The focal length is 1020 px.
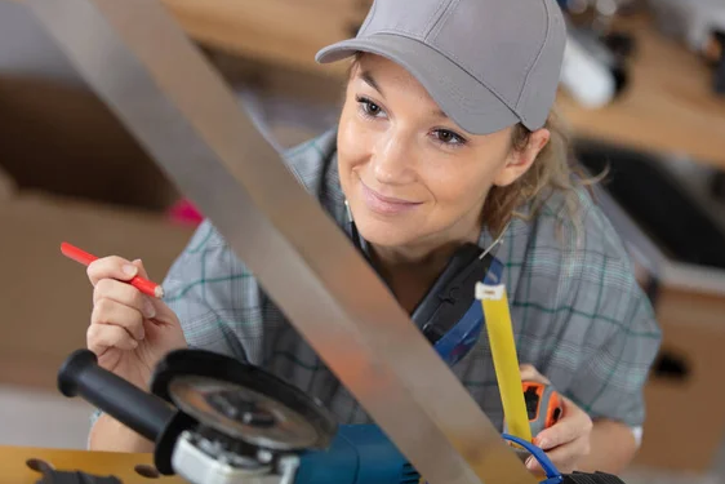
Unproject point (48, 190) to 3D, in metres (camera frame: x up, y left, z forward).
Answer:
(0.11, 0.68, 2.22)

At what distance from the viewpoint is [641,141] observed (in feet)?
5.77

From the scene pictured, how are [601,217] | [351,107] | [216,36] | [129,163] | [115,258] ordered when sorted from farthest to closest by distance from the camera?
[129,163], [216,36], [601,217], [351,107], [115,258]

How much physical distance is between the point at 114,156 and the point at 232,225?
5.71 feet

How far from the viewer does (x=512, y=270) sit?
1087mm

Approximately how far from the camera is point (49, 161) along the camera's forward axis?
2.18 meters

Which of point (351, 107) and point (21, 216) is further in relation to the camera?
point (21, 216)

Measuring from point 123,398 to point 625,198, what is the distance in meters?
1.73

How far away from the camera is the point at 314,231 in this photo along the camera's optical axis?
0.52m

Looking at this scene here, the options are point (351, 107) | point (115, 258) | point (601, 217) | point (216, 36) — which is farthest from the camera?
point (216, 36)

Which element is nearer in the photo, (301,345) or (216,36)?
(301,345)

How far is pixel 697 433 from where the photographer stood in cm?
210

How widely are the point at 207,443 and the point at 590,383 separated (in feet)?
2.04

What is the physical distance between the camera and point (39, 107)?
2.12 metres

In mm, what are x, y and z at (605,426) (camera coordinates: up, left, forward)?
(-200, -264, 1107)

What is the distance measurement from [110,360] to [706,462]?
5.59 ft

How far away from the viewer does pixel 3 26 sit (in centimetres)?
229

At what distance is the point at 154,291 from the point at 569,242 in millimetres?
529

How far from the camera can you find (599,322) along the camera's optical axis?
1091 millimetres

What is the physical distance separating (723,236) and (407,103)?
1.52 metres

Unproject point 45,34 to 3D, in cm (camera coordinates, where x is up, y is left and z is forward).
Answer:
(47, 72, 233)

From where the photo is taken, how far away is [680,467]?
7.03 feet

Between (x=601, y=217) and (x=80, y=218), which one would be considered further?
(x=80, y=218)
